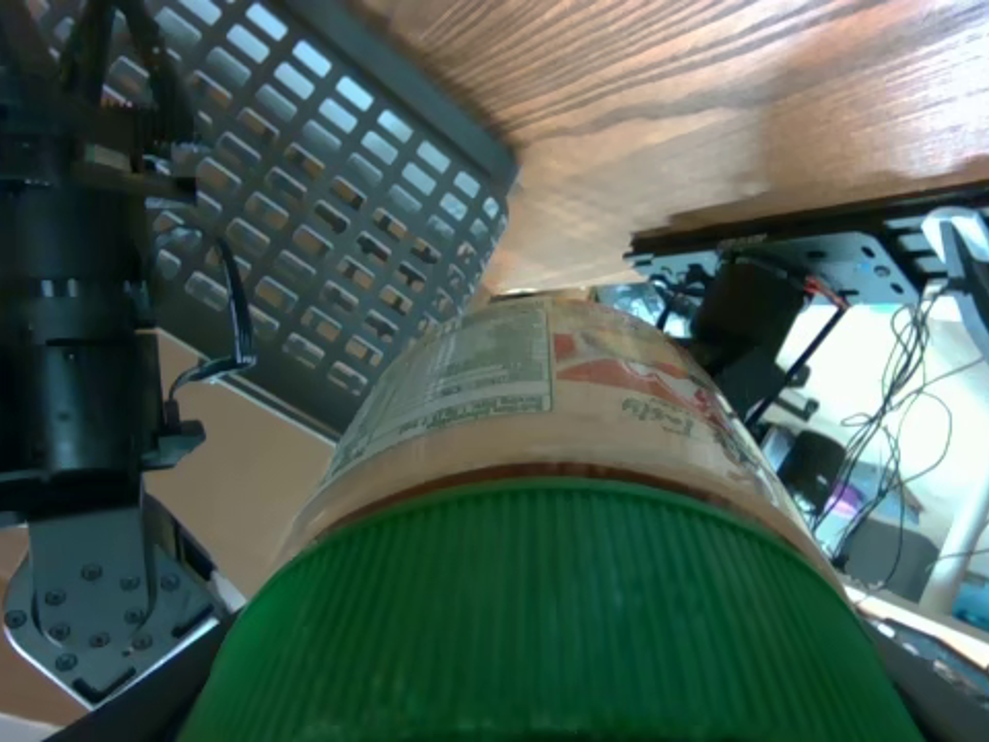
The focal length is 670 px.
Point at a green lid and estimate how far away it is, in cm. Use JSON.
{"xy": [526, 609], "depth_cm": 5.7}
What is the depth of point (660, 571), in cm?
6.1
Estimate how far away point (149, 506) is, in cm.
26.3
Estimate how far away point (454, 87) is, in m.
0.517
